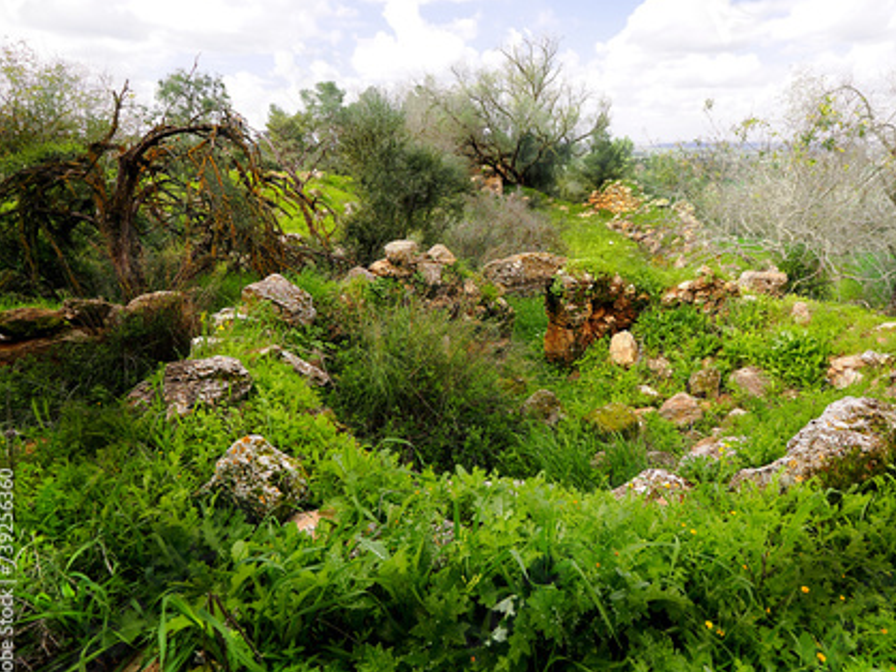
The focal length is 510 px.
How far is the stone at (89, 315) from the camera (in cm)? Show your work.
Endpoints: (63, 303), (113, 320)
Real size ≈ 32.3 cm
Apparent size = √((113 - 63)² + (320 - 303)²) = 53 px
Distance = focal length × real size / apparent size = 510 × 32.3 / 53 = 310.8 cm
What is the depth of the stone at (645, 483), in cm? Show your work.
Endpoints: (611, 491), (689, 488)
Real size ≈ 38.1 cm
Apparent size = √((689 - 611)² + (491 - 488)²) = 78 px
Distance = focal length × real size / apparent size = 510 × 38.1 / 78 = 249.1 cm
